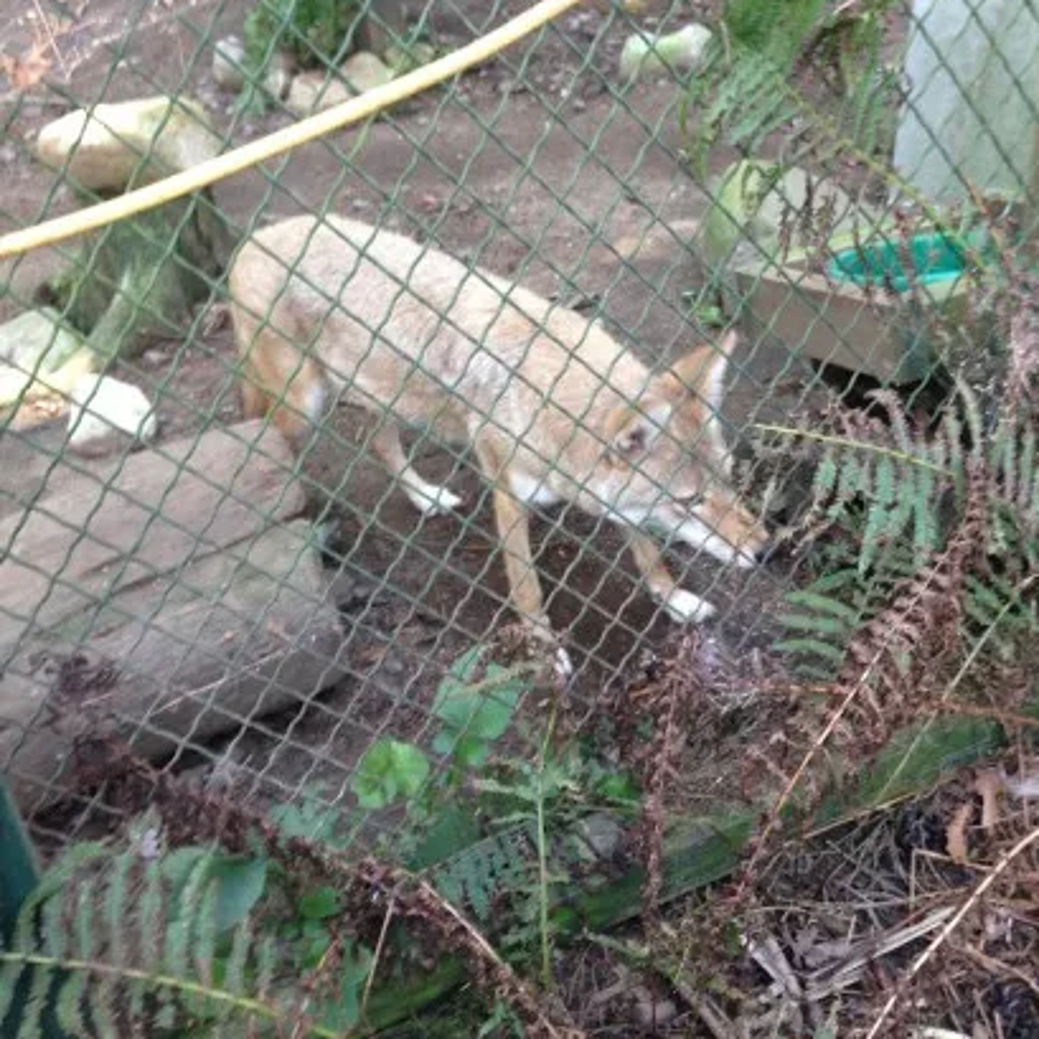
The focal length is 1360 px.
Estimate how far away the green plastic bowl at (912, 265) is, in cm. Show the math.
Endpoints: (826, 267), (981, 245)
Real size ≈ 37.0 cm
Size in pixels = sqrt((981 - 826)^2 + (267 - 245)^2) = 157 px
Distance from the camera = focal length * real size / size in pixels = 1360 * 37.0 / 157 = 320.5 cm
